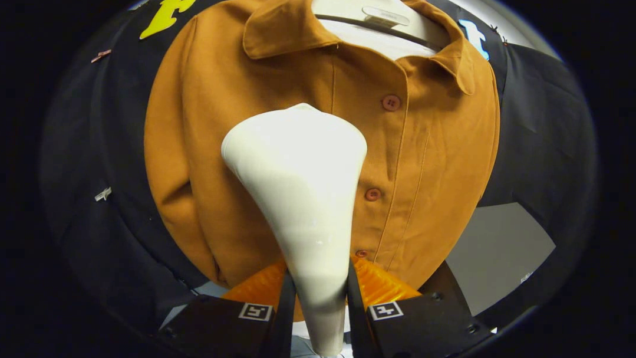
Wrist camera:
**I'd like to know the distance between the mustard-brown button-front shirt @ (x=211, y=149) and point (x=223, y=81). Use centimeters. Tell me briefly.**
~6.3 centimeters

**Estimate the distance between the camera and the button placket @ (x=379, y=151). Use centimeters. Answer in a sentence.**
Its depth is about 15.6 centimeters.

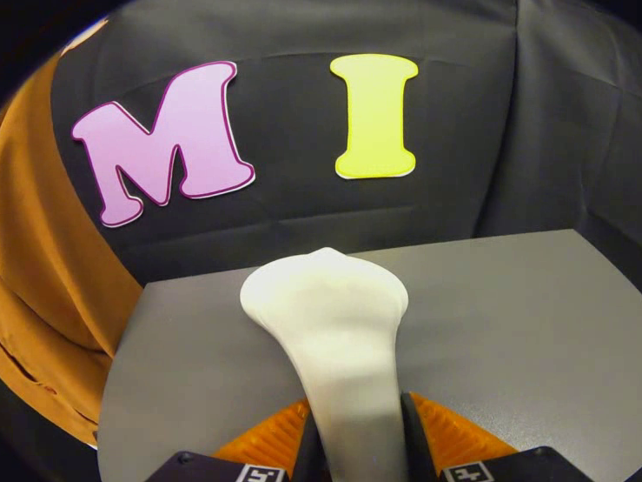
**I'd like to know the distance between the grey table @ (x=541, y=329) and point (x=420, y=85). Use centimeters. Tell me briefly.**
~55.5 centimeters

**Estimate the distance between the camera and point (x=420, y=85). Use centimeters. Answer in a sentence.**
Its depth is about 48.0 centimeters.

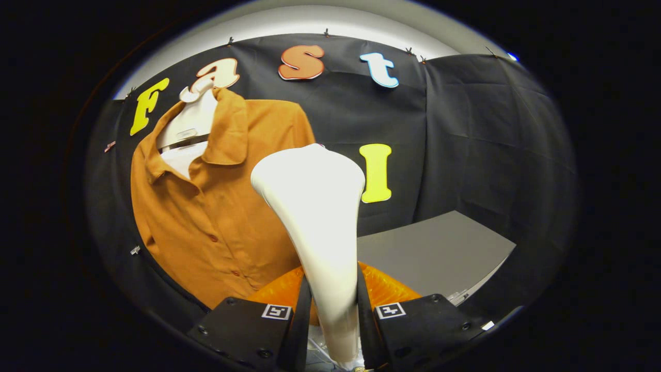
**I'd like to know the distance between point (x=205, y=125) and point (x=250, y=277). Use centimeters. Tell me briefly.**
~32.4 centimeters

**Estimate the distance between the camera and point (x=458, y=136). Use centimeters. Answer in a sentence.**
Its depth is about 69.5 centimeters.

